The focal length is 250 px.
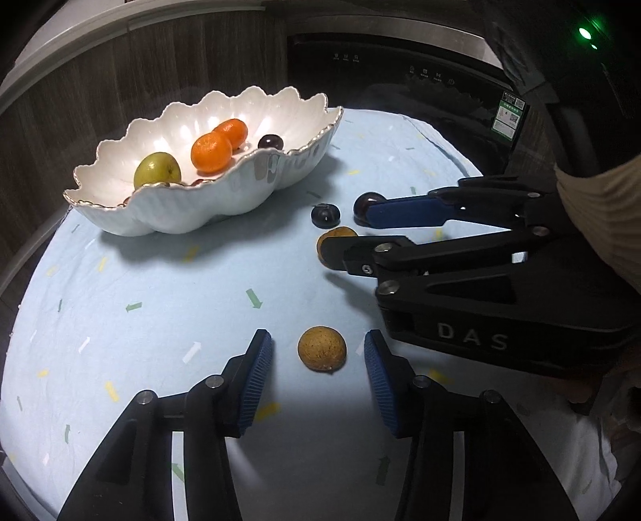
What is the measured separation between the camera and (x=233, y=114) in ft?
0.91

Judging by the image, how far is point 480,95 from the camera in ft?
0.89

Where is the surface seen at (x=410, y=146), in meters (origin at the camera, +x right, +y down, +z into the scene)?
(0.127, -0.173, 0.287)

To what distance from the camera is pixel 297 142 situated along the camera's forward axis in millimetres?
242

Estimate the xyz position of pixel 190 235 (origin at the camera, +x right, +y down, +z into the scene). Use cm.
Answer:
(-10.2, -3.0, 17.8)

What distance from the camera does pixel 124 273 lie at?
152mm

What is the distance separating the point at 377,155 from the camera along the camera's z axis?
0.867ft

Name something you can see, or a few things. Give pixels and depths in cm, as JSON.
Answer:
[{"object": "brown fruit", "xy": [321, 348], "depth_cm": 10.9}]

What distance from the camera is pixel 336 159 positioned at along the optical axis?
10.07 inches

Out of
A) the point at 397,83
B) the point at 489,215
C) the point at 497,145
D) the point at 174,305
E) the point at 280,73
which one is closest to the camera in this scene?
the point at 489,215

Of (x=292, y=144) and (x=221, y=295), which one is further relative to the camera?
(x=292, y=144)

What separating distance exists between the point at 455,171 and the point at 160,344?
0.34 metres

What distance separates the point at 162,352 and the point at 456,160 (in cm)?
37.0

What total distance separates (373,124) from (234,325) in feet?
1.19

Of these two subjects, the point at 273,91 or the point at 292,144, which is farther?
the point at 273,91

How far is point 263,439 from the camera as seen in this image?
3.74 inches

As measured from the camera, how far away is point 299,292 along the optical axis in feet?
0.49

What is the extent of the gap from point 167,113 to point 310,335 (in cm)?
35.6
